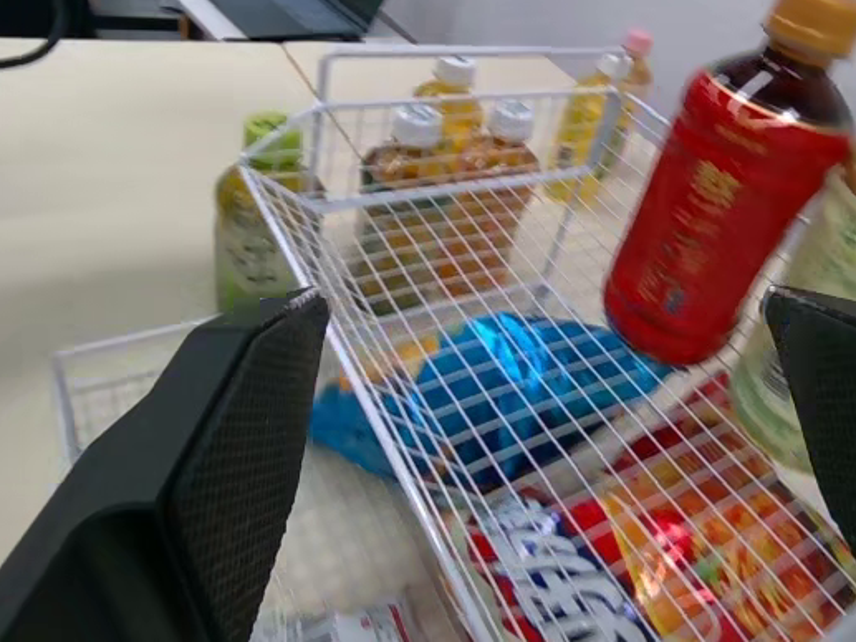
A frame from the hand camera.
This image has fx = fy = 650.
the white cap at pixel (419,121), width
3 cm
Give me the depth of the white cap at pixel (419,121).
38 cm
